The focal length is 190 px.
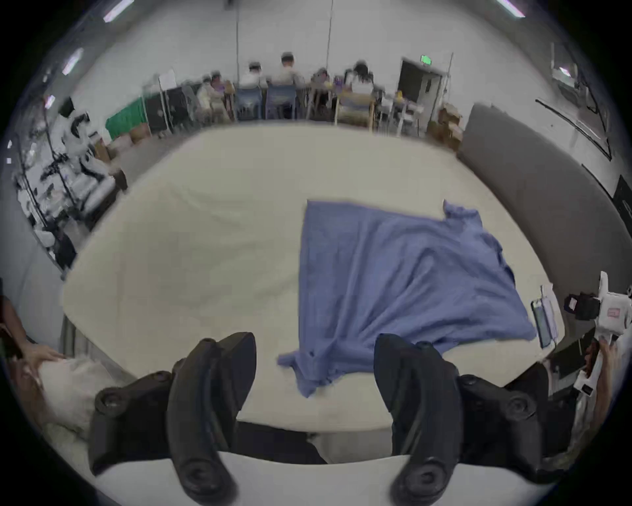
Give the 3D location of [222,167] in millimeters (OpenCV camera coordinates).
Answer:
(-384, -352, 650)

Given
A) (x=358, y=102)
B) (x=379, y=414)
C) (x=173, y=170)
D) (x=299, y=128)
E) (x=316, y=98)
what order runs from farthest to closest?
1. (x=316, y=98)
2. (x=358, y=102)
3. (x=299, y=128)
4. (x=173, y=170)
5. (x=379, y=414)

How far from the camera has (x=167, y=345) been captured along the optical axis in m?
0.245

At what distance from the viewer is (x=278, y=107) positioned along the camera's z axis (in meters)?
2.438

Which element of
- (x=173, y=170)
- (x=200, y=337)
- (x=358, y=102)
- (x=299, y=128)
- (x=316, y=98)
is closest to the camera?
(x=200, y=337)

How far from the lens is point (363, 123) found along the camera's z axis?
7.746 ft

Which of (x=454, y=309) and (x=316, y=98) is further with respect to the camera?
(x=316, y=98)

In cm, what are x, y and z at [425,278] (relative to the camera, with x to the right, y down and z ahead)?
(22.7, 5.1, 34.6)

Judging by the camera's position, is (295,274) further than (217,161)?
No

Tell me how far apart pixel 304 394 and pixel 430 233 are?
18.26 inches

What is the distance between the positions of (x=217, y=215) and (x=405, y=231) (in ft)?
1.625

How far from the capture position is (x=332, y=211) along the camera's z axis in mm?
485

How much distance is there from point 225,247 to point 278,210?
0.171m

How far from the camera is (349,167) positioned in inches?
26.38

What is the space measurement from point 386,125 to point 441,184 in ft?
11.928

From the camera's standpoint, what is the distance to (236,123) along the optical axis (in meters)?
3.099

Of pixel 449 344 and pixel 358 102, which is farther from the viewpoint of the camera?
pixel 358 102

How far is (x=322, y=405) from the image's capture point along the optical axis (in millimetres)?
221

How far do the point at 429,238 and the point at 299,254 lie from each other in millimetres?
325

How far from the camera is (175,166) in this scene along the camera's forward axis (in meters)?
0.697

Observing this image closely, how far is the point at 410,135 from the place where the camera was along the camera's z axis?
140.80 inches

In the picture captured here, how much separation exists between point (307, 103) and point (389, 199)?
3.403 metres

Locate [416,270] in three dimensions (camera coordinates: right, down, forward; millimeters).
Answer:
(216, 35, 365)
